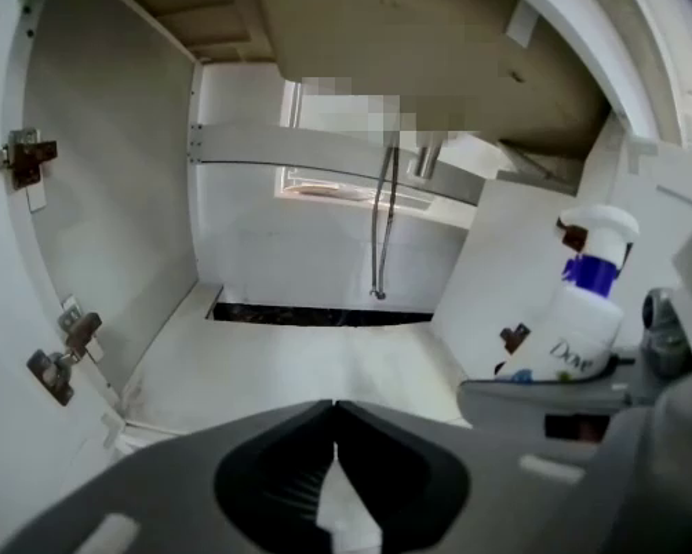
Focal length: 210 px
1. camera to the surface at (157, 232) distance pls
11.1 inches, roughly.
2. Please estimate how far the cabinet floor @ (298, 358) lies from the surface at (149, 330).
Just about 10.5 inches.
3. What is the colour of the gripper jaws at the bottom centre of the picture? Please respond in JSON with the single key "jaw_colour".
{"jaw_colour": "black"}
4. Who's closer to the camera, the surface at (432, 365) or the surface at (513, 269)?
It looks like the surface at (513, 269) is nearer.
5. What is the distance between the camera and the cabinet floor @ (298, 358)?
It's 12.3 inches away.
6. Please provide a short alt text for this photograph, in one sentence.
A wide-angle view into an open, pale cabinet with thin hoses hanging near the back.
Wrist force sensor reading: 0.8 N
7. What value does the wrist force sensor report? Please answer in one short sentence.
The wrist force sensor reports 0.8 N.
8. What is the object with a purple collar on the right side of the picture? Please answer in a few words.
A white Dove bottle
